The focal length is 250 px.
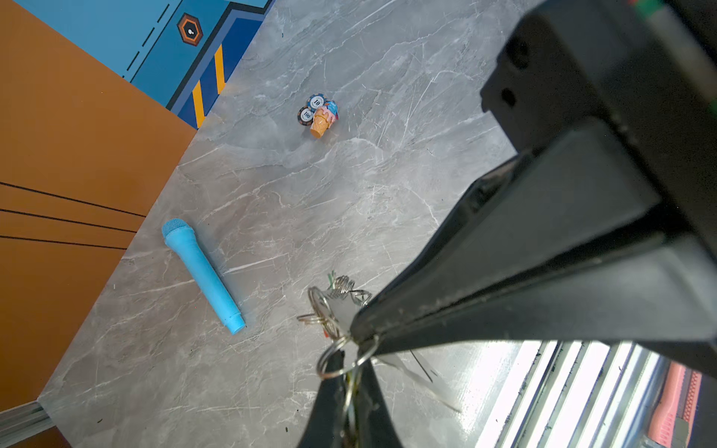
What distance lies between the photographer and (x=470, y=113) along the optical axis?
0.43 metres

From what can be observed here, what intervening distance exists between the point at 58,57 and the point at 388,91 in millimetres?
484

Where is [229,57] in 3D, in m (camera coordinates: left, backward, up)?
(0.258, -0.540, 0.326)

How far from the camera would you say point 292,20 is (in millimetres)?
553

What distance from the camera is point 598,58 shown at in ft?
0.16

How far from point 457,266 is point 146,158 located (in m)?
0.61

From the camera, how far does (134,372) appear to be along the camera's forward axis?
1.543 feet

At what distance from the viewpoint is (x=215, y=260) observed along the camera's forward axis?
48.0cm

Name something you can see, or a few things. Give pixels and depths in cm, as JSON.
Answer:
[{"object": "light-blue microphone-shaped tube", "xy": [202, 275], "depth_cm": 44.3}, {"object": "ice-cream cone toy", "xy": [320, 114], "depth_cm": 45.1}]

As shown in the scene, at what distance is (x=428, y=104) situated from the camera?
45.2 cm

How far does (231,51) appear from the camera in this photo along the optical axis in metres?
0.54

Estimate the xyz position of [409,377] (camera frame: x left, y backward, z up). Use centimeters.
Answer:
(-9.1, -37.7, -22.1)

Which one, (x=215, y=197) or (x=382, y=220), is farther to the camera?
(x=215, y=197)

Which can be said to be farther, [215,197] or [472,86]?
[215,197]

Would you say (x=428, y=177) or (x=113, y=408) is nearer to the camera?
(x=428, y=177)

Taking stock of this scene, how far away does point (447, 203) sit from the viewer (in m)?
0.41

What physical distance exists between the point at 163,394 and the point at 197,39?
613 millimetres

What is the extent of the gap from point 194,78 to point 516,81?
60.0cm
